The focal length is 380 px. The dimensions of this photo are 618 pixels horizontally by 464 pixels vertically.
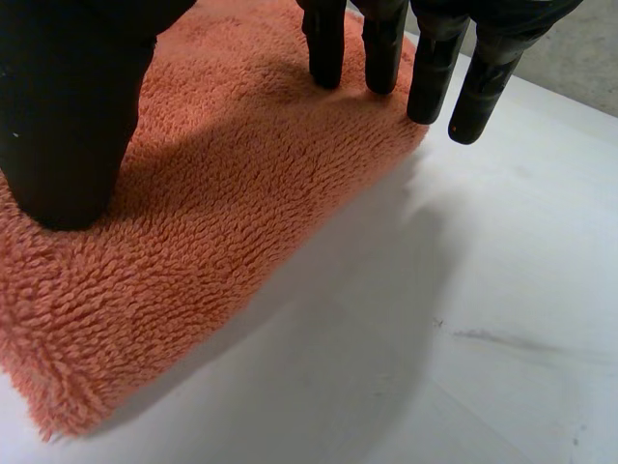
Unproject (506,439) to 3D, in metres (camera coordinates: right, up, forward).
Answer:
(0.058, -0.061, 0.108)

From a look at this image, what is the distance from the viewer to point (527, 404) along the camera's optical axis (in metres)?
0.119

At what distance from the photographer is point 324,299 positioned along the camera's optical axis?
0.132 m

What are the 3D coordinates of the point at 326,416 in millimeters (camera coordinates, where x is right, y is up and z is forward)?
(6, -50, 101)

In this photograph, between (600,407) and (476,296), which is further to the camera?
(476,296)

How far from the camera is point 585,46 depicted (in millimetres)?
479

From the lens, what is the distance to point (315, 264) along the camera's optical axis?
0.144m

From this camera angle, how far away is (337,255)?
151mm

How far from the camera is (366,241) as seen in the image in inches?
6.40

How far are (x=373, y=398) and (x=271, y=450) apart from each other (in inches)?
1.29

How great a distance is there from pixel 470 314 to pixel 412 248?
3.6 centimetres

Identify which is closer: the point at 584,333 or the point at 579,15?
the point at 584,333

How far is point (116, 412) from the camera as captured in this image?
0.092 metres

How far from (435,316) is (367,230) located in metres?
0.048

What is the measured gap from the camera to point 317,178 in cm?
14.1

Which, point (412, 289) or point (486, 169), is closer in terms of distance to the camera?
point (412, 289)

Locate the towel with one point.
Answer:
[213,214]

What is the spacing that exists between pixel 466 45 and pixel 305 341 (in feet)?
1.947
